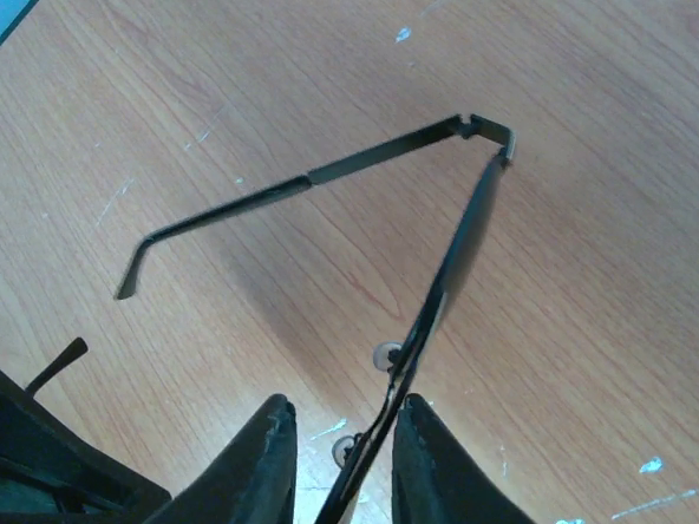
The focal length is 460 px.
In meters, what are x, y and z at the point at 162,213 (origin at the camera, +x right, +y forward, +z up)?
(-0.103, 0.250, 0.027)

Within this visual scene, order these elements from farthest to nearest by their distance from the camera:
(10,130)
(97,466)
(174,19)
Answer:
(10,130)
(174,19)
(97,466)

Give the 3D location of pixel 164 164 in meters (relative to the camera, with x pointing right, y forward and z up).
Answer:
(-0.103, 0.254, 0.054)

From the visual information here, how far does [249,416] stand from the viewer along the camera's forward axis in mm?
219

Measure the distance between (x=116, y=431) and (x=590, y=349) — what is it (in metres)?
0.231

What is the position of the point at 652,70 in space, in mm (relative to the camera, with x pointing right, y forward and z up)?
(121, 184, 77)

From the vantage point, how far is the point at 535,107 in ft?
0.643

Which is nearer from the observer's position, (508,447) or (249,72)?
(508,447)

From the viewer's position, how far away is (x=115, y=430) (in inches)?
9.49

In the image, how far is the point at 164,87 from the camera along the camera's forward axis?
0.261m

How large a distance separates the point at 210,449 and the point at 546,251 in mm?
178

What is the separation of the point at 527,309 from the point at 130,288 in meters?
0.202

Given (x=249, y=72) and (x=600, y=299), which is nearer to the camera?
(x=600, y=299)

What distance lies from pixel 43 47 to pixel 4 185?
0.315ft

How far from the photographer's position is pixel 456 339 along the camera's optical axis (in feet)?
0.638

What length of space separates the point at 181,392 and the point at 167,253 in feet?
0.240

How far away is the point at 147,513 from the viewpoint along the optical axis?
0.133 m

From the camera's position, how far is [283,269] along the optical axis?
0.223 m

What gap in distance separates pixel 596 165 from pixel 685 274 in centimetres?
5.2

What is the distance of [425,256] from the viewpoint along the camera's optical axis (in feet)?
0.666

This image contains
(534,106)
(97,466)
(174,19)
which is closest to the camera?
(97,466)

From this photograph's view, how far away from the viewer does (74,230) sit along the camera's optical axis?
0.268m

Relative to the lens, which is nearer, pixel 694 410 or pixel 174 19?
pixel 694 410
